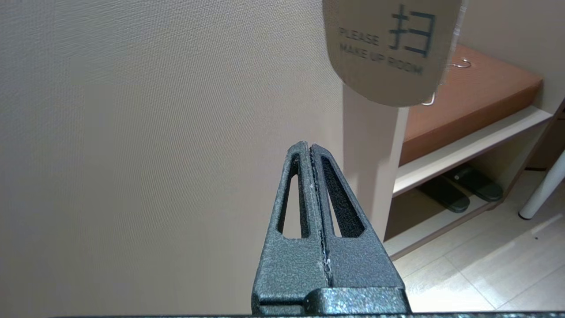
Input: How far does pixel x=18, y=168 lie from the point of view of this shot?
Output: 7.5in
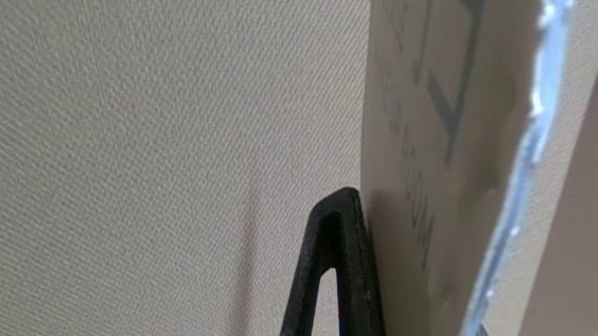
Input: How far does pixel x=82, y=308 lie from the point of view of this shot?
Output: 7.3in
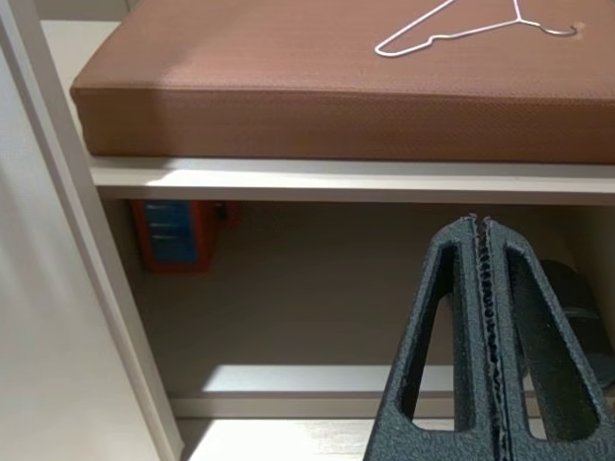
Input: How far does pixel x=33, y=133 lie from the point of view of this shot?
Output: 23.8in
